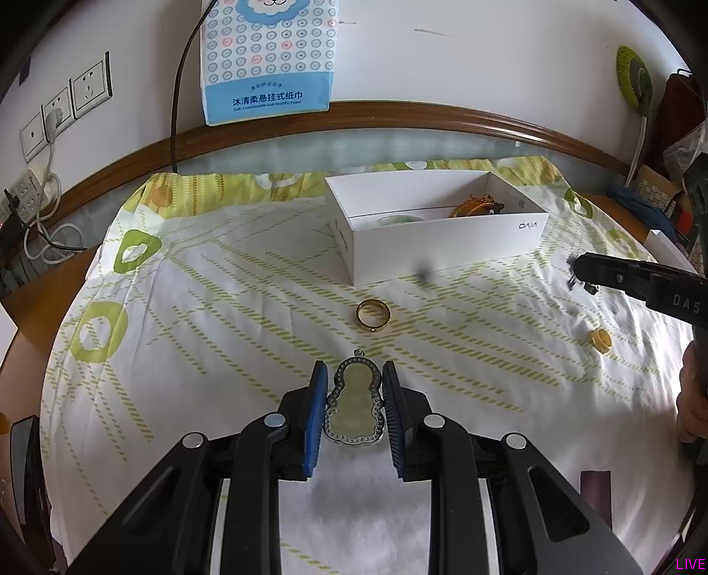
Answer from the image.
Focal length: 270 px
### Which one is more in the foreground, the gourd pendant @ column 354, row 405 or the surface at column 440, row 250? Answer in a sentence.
When the gourd pendant @ column 354, row 405 and the surface at column 440, row 250 are compared by distance to the camera, the closer is the gourd pendant @ column 354, row 405.

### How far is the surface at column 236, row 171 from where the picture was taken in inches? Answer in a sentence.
From where the picture was taken, the surface at column 236, row 171 is about 12.8 inches away.

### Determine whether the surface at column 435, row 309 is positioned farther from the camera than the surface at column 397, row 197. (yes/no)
no

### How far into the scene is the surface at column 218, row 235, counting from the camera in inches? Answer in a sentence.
From where the picture was taken, the surface at column 218, row 235 is about 9.5 inches away.

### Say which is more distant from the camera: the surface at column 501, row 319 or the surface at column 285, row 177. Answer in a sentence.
Comparing how far the surface at column 501, row 319 and the surface at column 285, row 177 are from the camera, the farther is the surface at column 285, row 177.

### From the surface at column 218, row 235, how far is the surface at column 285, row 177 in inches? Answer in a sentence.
The estimated distance from the surface at column 285, row 177 to the surface at column 218, row 235 is 5.2 inches.

